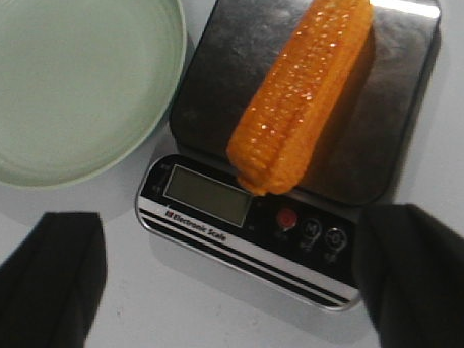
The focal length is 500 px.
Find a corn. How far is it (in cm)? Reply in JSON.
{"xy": [274, 138], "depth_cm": 25.3}
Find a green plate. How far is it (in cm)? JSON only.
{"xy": [64, 52], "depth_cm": 38.5}
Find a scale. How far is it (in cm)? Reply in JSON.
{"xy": [289, 239], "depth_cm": 29.0}
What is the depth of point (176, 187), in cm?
31.5
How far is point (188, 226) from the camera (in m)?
0.306
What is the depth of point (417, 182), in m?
0.304
